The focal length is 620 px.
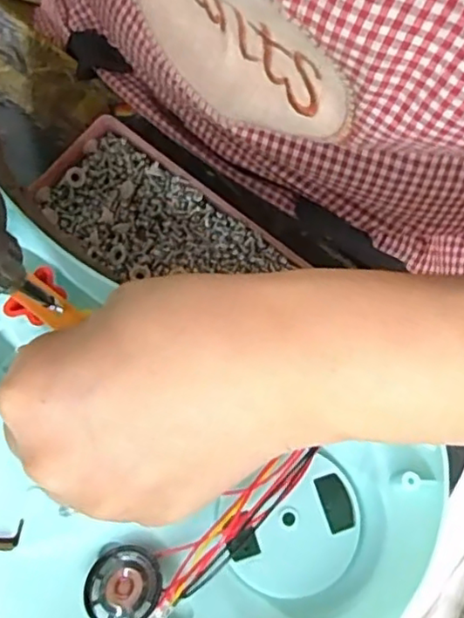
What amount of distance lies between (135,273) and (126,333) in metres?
0.126

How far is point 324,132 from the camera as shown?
0.713 feet

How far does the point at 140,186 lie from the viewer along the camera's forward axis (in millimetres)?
316

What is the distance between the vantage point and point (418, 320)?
162 millimetres

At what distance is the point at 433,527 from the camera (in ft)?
0.679

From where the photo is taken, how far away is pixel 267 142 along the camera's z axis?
0.896 feet

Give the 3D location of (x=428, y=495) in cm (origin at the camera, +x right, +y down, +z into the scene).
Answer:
(6.9, 6.5, 21.5)

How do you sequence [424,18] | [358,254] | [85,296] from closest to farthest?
[424,18] → [85,296] → [358,254]

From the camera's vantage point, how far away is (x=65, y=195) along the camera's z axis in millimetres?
317

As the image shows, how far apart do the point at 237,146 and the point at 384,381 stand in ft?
0.507

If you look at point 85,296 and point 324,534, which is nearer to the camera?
point 324,534

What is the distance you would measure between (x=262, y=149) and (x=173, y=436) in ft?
0.494

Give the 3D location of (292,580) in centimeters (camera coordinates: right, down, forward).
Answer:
(2.3, 10.0, 23.1)

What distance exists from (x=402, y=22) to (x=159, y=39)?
0.128 meters

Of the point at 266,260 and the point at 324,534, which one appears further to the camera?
the point at 266,260

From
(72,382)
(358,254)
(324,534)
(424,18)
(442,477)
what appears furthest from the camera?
(358,254)

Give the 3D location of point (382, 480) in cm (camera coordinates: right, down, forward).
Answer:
(5.7, 6.5, 23.2)

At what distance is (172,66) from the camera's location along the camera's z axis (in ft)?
0.823

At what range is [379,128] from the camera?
191mm

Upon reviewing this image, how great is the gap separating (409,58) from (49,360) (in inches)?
5.11

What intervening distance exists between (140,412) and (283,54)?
0.125m

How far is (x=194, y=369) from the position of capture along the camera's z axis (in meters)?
0.171

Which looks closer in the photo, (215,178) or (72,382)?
(72,382)
